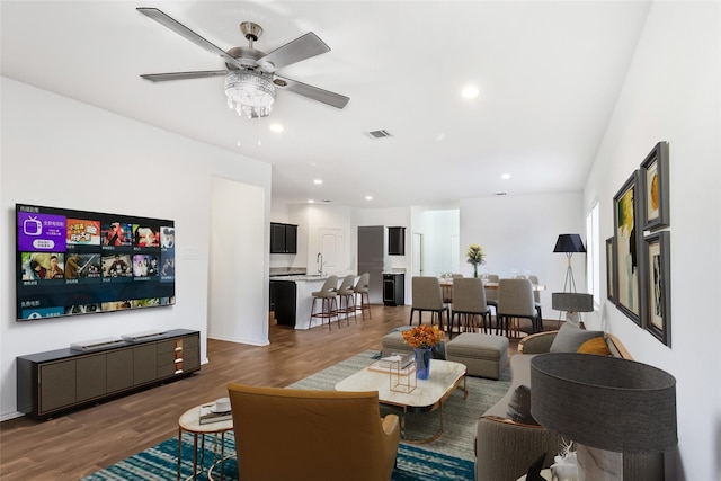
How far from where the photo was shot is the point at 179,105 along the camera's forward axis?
3752mm

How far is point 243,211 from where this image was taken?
6082 mm

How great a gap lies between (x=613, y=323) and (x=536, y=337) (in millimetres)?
797

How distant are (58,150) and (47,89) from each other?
20.7 inches

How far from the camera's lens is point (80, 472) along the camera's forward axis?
8.28 feet

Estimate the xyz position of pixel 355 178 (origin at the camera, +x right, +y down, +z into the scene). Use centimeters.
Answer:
(-9, -112, 706)

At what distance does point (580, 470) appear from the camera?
1230 millimetres

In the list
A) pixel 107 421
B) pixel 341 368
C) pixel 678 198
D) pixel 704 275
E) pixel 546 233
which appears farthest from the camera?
pixel 546 233

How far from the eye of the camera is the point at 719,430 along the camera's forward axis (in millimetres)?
1207

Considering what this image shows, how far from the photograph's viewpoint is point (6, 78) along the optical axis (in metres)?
3.25

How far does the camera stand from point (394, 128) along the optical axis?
4312 mm

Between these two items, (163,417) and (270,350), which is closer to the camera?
(163,417)

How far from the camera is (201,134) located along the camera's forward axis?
4.66 meters

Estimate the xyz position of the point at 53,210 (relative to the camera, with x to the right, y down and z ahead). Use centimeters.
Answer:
(-277, -27, 353)

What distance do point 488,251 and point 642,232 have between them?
22.4 ft

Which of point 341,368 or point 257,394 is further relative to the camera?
point 341,368

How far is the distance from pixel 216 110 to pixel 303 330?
4.52 m

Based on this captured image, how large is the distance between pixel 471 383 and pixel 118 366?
11.8 feet

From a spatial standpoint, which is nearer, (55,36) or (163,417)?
(55,36)

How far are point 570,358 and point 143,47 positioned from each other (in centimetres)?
312

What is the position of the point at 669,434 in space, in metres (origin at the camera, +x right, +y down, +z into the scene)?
(0.78, 0.49, 0.99)

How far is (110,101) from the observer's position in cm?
371

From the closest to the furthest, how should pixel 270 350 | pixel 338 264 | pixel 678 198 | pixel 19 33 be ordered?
pixel 678 198 → pixel 19 33 → pixel 270 350 → pixel 338 264
